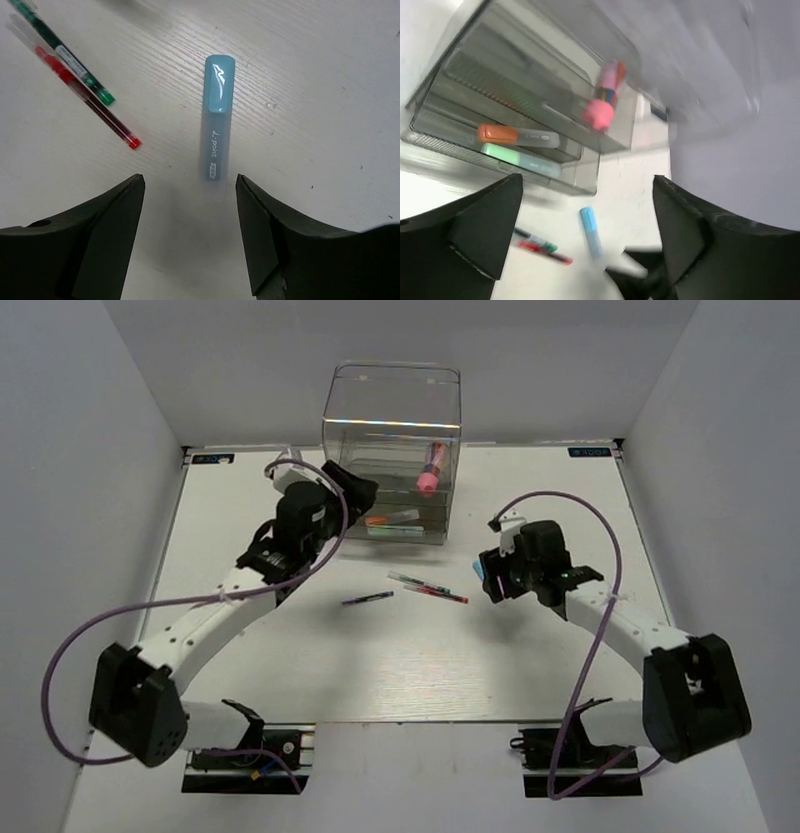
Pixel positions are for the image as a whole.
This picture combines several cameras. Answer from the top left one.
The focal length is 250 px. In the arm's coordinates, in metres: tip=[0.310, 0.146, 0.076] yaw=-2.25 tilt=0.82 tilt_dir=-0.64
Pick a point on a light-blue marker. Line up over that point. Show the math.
Light-blue marker: pixel (218, 118)
Going straight down, the gripper lands at: (195, 167)
Offset right in the picture ≈ 0.019 m
Offset up in the picture ≈ 0.040 m
Picture right, in the arm's axes = (cos(yaw), sin(yaw)) = (cos(-2.25), sin(-2.25)) = (-0.628, -0.778)
Picture up, in the arm's axes = (-sin(yaw), cos(yaw)) = (0.778, -0.628)
Move = offset right · picture right + offset up · picture up = 0.019 · (-0.628, -0.778) + 0.040 · (0.778, -0.628) = (0.019, -0.040) m
Target = tip + move = (0.310, 0.146) + (0.019, -0.040) = (0.329, 0.106) m
Distance to move = √(0.019² + (-0.040)²) = 0.044 m
Lined up before the move (within 0.02 m)? 0.044 ≥ 0.02, so no
